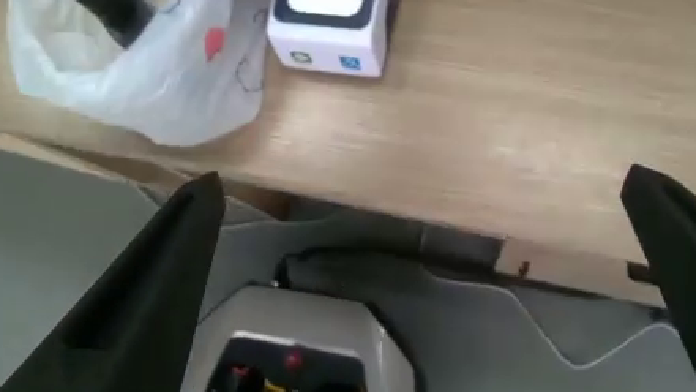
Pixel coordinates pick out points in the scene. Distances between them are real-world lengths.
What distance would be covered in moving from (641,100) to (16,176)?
153.4 cm

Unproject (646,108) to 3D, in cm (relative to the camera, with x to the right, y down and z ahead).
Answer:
(24.2, -7.1, 40.5)

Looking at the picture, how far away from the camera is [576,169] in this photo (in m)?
0.405

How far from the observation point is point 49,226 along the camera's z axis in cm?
137.8

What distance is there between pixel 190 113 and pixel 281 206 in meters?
0.787

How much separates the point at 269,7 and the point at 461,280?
787mm

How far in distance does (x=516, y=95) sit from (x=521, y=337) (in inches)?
30.91

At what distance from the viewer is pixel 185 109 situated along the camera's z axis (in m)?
0.435

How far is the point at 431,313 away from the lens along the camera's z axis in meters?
1.121

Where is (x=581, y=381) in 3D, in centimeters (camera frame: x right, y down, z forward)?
(48.8, 38.7, 103.1)

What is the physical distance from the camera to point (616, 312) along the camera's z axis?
1.048 metres

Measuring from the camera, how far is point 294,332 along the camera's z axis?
3.139ft

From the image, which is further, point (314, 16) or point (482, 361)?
point (482, 361)

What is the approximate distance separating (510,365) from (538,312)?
13.0cm

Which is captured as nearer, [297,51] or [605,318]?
[297,51]

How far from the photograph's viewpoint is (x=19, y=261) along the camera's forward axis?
1.367 m

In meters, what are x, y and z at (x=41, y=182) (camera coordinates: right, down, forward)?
(-0.809, -0.034, 1.423)

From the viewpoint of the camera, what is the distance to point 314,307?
0.989m

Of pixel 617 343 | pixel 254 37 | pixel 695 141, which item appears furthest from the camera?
pixel 617 343

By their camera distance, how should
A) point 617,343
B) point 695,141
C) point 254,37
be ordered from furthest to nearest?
point 617,343 → point 254,37 → point 695,141

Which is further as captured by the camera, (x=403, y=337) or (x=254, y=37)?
(x=403, y=337)

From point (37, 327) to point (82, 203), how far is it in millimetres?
325

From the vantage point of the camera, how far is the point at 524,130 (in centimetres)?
42.2
